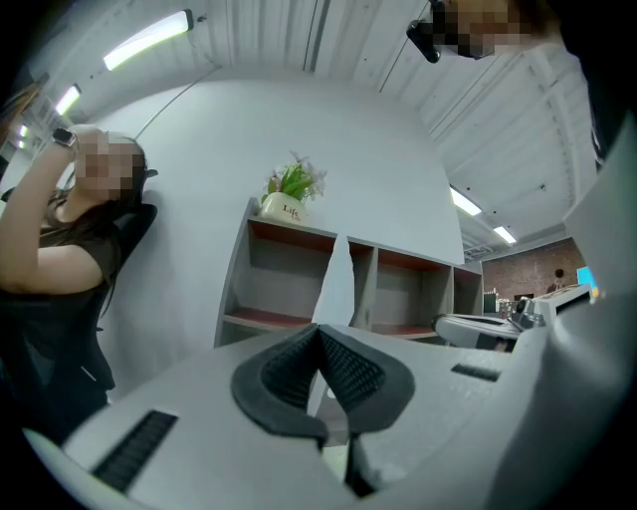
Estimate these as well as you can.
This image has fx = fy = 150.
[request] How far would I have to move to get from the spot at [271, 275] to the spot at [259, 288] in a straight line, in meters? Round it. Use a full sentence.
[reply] The straight-line distance between the spot at [271, 275] and the spot at [259, 288] is 0.05 m.
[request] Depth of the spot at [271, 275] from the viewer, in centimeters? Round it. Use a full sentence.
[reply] The spot at [271, 275] has a depth from the camera of 42 cm.
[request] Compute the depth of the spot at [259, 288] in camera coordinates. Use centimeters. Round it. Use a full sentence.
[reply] The distance between the lens and the spot at [259, 288] is 40 cm.
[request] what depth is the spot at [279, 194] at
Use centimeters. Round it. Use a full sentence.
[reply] The distance between the lens and the spot at [279, 194] is 34 cm.
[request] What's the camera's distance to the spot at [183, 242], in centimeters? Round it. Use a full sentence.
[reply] The z-distance from the camera to the spot at [183, 242] is 39 cm.
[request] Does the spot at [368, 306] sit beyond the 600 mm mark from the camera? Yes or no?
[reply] No
